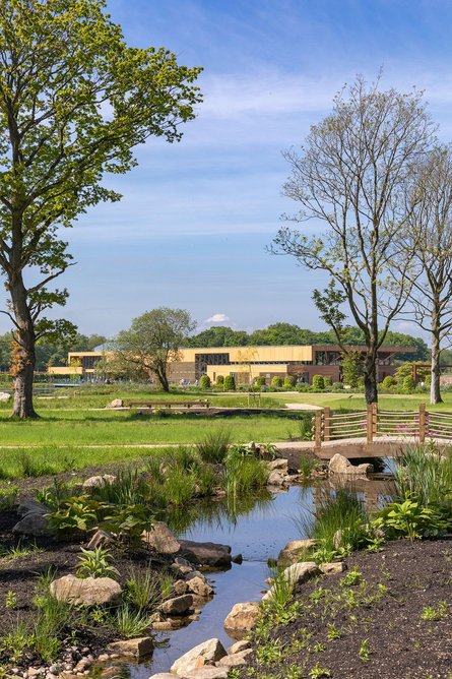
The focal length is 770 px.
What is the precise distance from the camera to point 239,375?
255ft

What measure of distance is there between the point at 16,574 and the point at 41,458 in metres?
8.21

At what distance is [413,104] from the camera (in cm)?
2700

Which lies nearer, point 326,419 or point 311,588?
point 311,588

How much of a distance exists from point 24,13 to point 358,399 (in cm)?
2786

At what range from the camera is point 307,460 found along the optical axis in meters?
17.5

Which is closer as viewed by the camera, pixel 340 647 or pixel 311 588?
pixel 340 647

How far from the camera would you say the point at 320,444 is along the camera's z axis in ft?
61.6

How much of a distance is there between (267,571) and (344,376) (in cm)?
6020

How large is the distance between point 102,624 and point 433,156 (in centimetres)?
3279

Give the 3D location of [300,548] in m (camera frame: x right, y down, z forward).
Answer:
(0.88, 2.47, 9.13)

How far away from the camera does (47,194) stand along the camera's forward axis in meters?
29.9

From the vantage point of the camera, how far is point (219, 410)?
3331 centimetres

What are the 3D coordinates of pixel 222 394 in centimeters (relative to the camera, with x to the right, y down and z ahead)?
(-22, 400, 5572)

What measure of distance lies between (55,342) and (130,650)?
25.2 meters

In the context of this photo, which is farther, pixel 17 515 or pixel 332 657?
pixel 17 515

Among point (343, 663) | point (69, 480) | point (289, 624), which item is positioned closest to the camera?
point (343, 663)

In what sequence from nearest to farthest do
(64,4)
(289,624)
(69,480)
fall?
1. (289,624)
2. (69,480)
3. (64,4)

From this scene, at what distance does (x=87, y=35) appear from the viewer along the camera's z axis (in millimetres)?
25703

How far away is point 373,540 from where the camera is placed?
8.34 meters

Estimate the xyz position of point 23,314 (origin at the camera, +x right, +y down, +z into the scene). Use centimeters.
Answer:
(-755, -93, 2878)

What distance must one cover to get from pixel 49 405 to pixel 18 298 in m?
11.2

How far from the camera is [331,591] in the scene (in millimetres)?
6965
